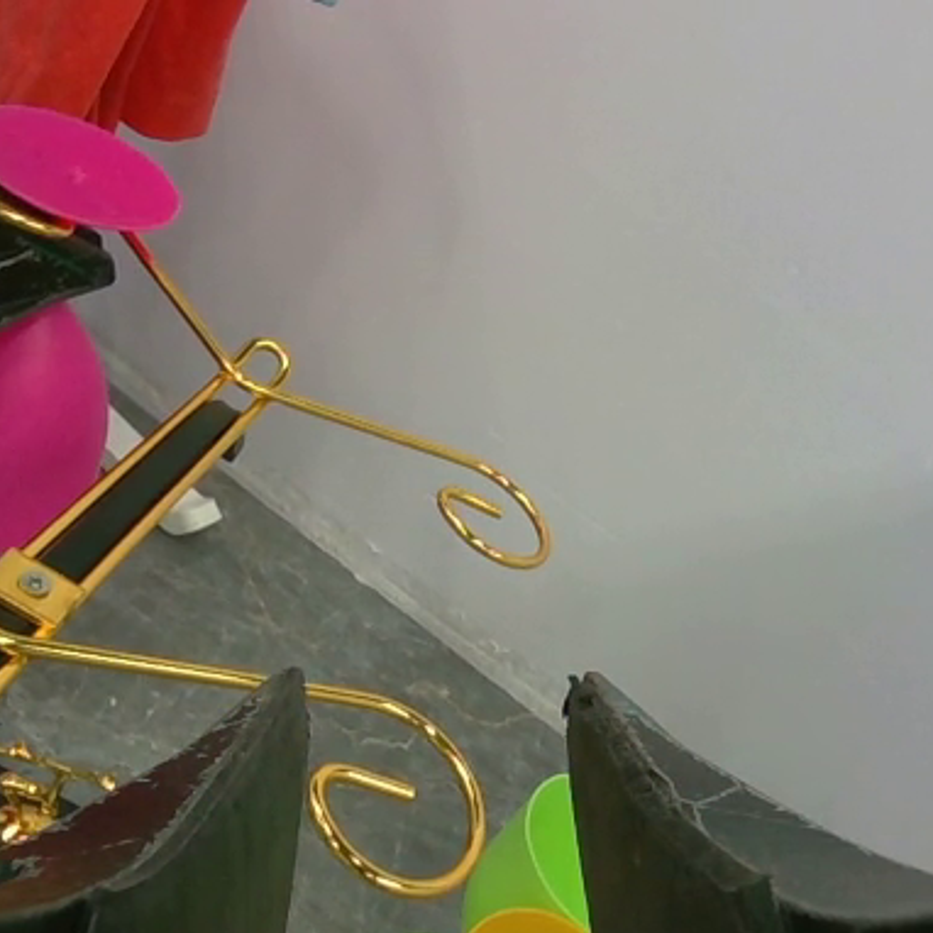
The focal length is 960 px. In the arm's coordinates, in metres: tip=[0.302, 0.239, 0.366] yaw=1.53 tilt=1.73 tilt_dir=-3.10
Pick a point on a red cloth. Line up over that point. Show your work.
Red cloth: pixel (113, 62)
Spot straight below the gripper: below the image
Gap right in the image ≈ -0.125 m
Gap up in the image ≈ 0.328 m
Image right, in the arm's axes = (cos(yaw), sin(yaw)) = (cos(1.53), sin(1.53)) = (0.041, 0.999)
Image up, in the arm's axes = (-sin(yaw), cos(yaw)) = (-0.999, 0.041)
Move = gap right · image right + gap up · image up = -0.125 · (0.041, 0.999) + 0.328 · (-0.999, 0.041) = (-0.333, -0.111) m
Target = tip + move = (0.302, 0.239) + (-0.333, -0.111) = (-0.031, 0.128) m
Distance to move = √((-0.333)² + (-0.111)²) = 0.351 m
Already lined up (within 0.02 m)? 0.351 ≥ 0.02, so no
